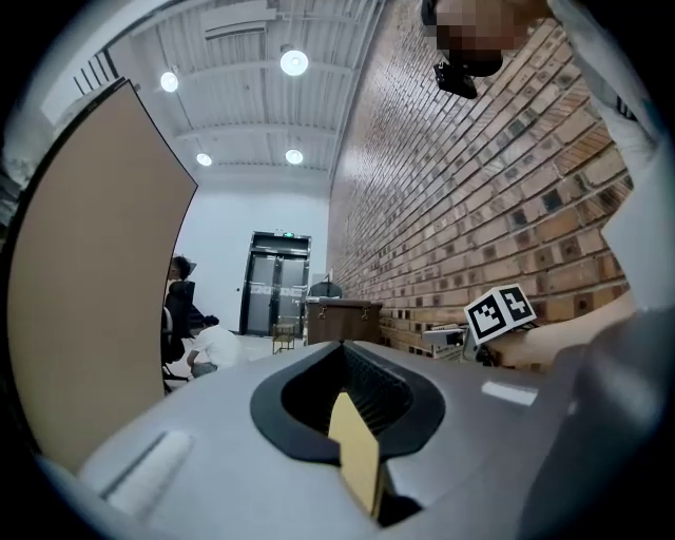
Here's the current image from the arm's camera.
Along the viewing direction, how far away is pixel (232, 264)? Roughly 163.5 inches
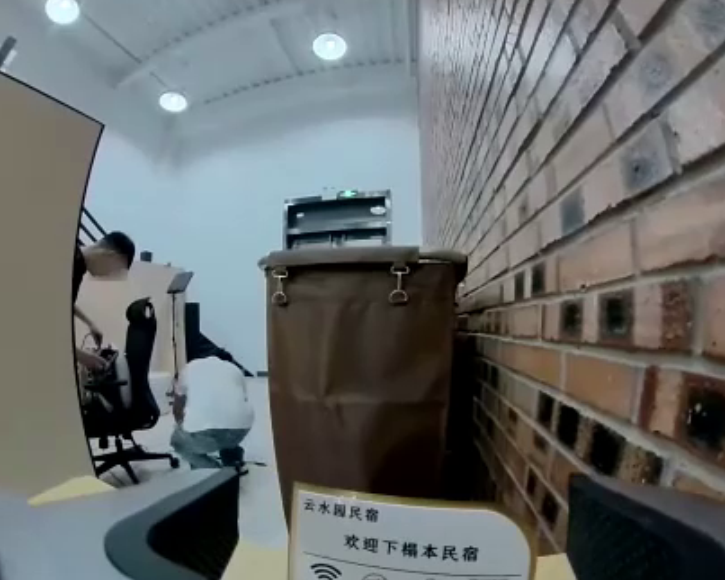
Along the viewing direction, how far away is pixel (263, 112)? Roughly 195.8 inches
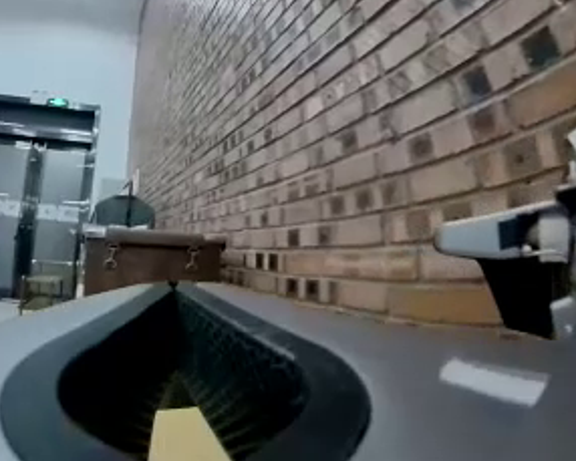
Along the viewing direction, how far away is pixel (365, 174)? Roughly 24.2 inches
